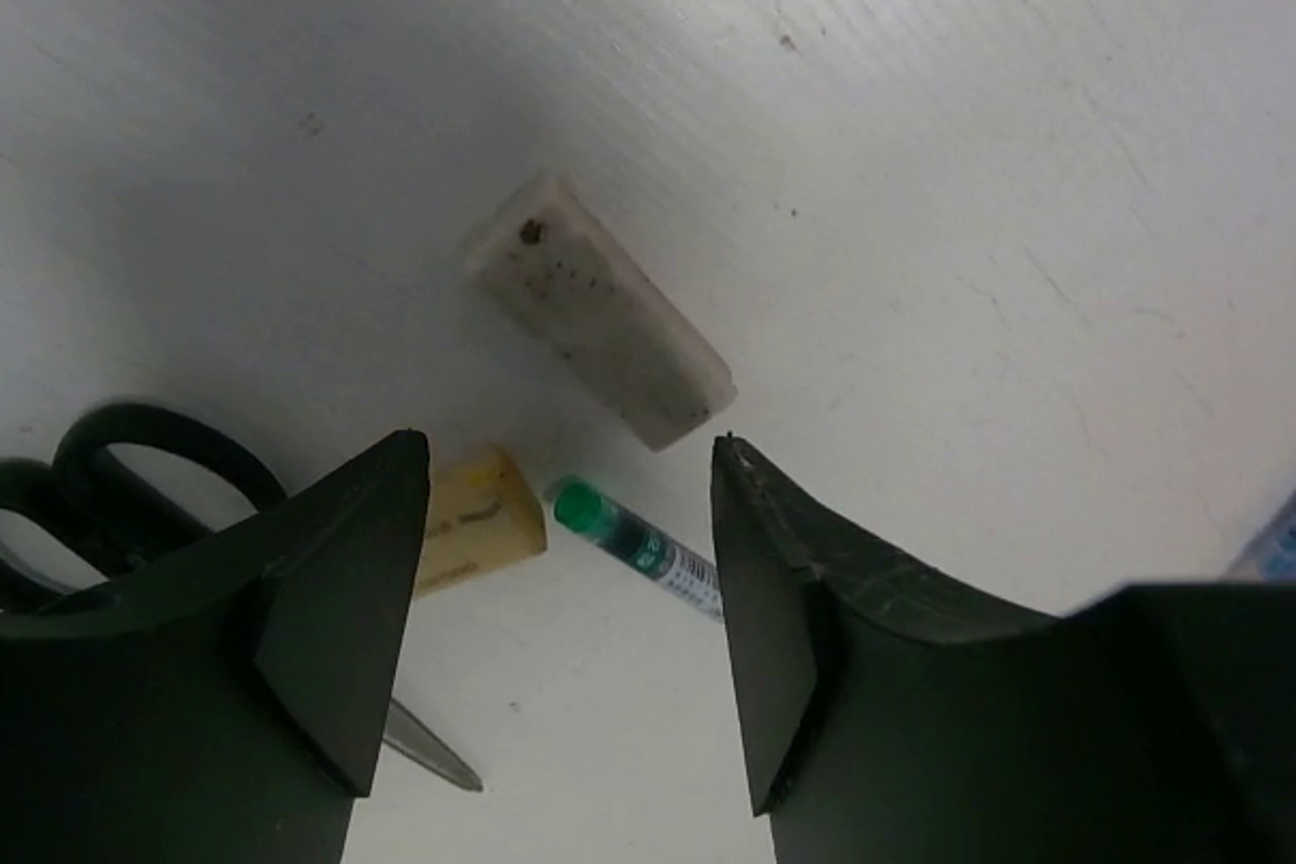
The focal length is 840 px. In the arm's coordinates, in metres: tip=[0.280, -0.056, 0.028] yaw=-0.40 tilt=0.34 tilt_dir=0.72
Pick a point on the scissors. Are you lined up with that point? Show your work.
Scissors: at (82, 499)
Spot straight below the gripper: (554, 391)
Gap right in the image ≈ -0.090 m
Gap up in the image ≈ -0.012 m
Image right, in the arm's axes = (cos(yaw), sin(yaw)) = (cos(-0.40), sin(-0.40)) = (0.921, -0.389)
Image up, in the arm's axes = (-sin(yaw), cos(yaw)) = (0.389, 0.921)
Move = gap right · image right + gap up · image up = -0.090 · (0.921, -0.389) + (-0.012) · (0.389, 0.921) = (-0.088, 0.024) m
Target = tip + move = (0.280, -0.056) + (-0.088, 0.024) = (0.192, -0.032) m
Distance to move = √((-0.088)² + 0.024²) = 0.091 m
Lined up (within 0.02 m)? 0.091 ≥ 0.02, so no
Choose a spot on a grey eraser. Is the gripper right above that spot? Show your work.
Grey eraser: at (537, 255)
Spot straight below the gripper: (554, 391)
Gap right in the image ≈ -0.003 m
Gap up in the image ≈ 0.036 m
Image right, in the arm's axes = (cos(yaw), sin(yaw)) = (cos(-0.40), sin(-0.40)) = (0.921, -0.389)
Image up, in the arm's axes = (-sin(yaw), cos(yaw)) = (0.389, 0.921)
Move = gap right · image right + gap up · image up = -0.003 · (0.921, -0.389) + 0.036 · (0.389, 0.921) = (0.011, 0.034) m
Target = tip + move = (0.280, -0.056) + (0.011, 0.034) = (0.291, -0.022) m
Distance to move = √(0.011² + 0.034²) = 0.036 m
Lined up (within 0.02 m)? 0.036 ≥ 0.02, so no
